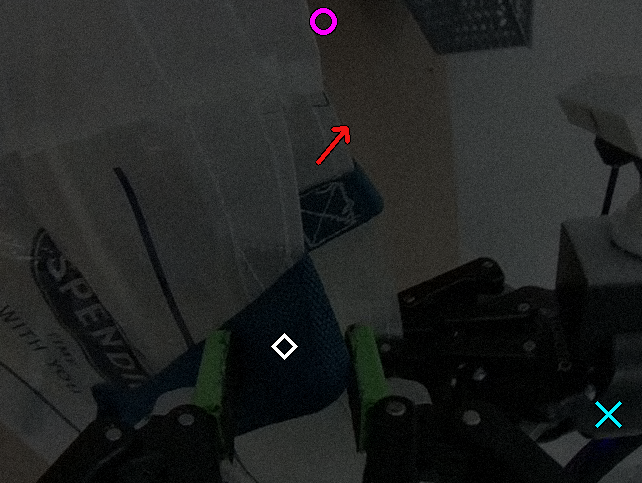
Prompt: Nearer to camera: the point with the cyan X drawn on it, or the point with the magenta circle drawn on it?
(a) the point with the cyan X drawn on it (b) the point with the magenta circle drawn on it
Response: (a) the point with the cyan X drawn on it

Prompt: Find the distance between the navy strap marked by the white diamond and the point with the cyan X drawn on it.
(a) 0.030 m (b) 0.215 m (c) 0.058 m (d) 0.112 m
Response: (d) 0.112 m

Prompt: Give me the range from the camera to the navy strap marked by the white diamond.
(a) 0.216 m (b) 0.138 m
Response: (b) 0.138 m

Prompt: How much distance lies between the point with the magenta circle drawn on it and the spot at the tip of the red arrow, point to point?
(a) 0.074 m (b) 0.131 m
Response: (b) 0.131 m

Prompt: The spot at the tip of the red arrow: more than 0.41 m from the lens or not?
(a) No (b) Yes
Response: (b) Yes

